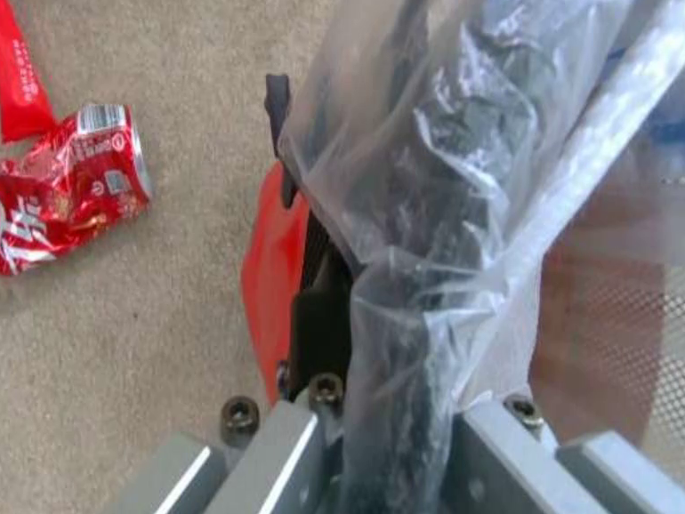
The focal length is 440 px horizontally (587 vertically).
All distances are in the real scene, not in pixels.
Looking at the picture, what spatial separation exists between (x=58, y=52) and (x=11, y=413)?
0.206 m

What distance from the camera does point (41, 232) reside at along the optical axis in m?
0.286

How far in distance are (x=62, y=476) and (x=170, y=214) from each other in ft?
0.561

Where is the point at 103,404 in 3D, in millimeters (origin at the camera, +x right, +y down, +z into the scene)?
(-186, 86, 319)

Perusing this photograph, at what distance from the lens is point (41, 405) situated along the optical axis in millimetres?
302

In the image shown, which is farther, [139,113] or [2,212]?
[139,113]

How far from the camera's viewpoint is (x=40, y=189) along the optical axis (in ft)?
0.910

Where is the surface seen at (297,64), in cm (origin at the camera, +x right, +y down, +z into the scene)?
(-4.2, -13.1, 40.0)

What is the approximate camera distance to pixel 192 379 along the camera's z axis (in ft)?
1.144

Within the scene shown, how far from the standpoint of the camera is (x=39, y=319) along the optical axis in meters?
0.304

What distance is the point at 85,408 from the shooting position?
31.4cm

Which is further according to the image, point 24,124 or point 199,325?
point 199,325

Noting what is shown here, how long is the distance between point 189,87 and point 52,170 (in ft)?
0.396

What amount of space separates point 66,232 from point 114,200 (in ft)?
0.121

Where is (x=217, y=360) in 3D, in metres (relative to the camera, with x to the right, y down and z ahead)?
(-0.106, 0.066, 0.358)

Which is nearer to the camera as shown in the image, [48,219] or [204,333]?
[48,219]

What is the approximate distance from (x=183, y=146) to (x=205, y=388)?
0.499ft

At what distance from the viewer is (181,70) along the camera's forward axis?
1.163 feet

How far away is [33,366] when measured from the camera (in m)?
0.301

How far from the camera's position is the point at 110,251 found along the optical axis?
0.326 m

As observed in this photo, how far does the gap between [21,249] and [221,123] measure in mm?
167
